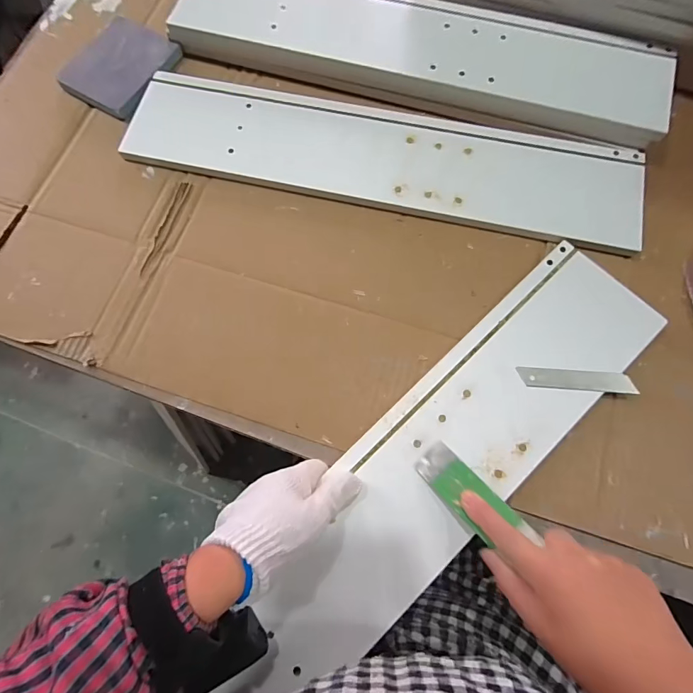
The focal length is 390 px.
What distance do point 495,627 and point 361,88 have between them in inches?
22.59

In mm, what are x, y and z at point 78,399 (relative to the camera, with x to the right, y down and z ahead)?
(-864, 170, 1271)

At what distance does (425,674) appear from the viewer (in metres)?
0.23

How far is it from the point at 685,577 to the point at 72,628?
0.45 meters

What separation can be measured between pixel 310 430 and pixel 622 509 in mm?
278

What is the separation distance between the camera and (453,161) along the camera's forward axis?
1.397ft

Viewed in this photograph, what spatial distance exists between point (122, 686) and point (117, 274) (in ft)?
1.13

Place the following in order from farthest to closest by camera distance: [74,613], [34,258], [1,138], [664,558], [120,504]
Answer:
[120,504] → [1,138] → [34,258] → [664,558] → [74,613]

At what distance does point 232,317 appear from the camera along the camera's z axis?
399 mm

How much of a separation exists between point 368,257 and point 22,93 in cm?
48.7

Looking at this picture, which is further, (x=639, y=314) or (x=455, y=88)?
(x=455, y=88)

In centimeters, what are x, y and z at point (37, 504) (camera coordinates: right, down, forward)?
(-91.1, 46.5, 116.4)

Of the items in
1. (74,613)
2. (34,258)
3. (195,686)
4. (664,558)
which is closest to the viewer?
(74,613)

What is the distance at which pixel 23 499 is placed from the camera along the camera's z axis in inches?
45.30

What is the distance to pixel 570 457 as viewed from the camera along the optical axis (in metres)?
0.35

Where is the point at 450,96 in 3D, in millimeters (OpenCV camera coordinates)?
(114, -275, 435)

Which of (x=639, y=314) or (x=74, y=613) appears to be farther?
(x=639, y=314)

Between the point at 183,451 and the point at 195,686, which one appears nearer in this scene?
the point at 195,686

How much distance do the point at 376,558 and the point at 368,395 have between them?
0.449 ft

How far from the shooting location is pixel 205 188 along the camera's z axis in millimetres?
439

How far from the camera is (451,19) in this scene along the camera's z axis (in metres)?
0.45

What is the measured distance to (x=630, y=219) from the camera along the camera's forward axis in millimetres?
401

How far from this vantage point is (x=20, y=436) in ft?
3.83
